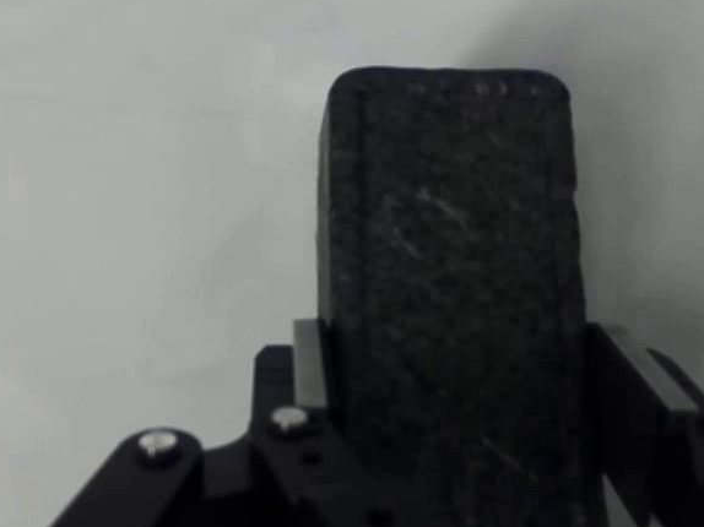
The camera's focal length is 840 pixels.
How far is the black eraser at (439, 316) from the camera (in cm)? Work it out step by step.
Actual size ≈ 4.9 cm
Opposite edges: (325, 327), (585, 304)
Size in the image = √((585 − 325)² + (327 − 304)²) = 261 px
Distance = focal length × actual size / size in the image = 840 × 4.9 / 261 = 15.8 cm
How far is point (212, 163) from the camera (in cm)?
23.3
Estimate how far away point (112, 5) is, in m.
0.267
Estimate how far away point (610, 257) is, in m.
0.212
